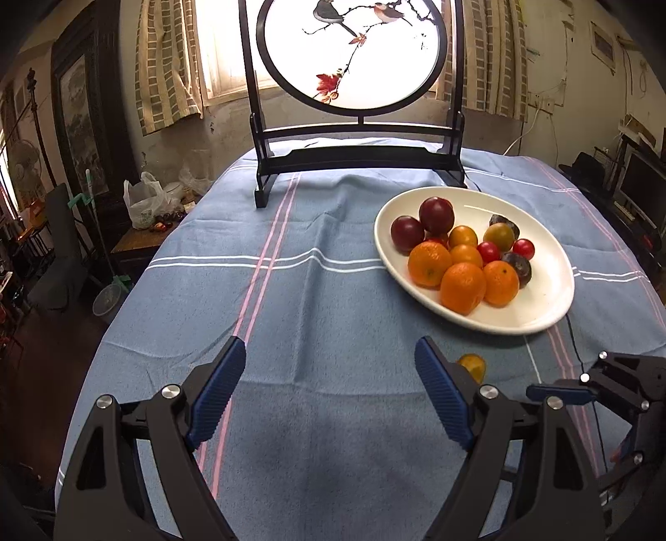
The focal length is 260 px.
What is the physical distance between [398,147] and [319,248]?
26.0 cm

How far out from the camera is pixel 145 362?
19.0 cm

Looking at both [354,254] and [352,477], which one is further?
[354,254]

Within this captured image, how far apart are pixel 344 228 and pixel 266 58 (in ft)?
0.955

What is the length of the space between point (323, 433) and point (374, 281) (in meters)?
0.154

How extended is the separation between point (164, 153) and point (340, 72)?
3.948 ft

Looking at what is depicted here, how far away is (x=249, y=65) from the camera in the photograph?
0.934ft

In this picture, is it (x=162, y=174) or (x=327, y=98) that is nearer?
(x=327, y=98)

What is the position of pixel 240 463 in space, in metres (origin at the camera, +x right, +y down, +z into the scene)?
(-0.063, 0.135, 0.137)

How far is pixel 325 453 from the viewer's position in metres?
0.144

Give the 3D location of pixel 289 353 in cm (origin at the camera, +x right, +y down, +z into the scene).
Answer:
(-3.2, 6.5, 20.0)

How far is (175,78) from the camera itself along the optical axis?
64.5 centimetres

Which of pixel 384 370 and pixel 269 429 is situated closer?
pixel 269 429

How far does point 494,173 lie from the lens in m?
0.469

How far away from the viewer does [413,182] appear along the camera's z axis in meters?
0.431

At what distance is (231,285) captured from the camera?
26.3cm

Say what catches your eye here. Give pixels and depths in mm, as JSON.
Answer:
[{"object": "cloth-covered bench", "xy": [312, 291], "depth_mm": 242}, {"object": "painted round screen", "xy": [358, 54], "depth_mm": 284}]

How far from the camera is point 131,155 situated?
0.970 m
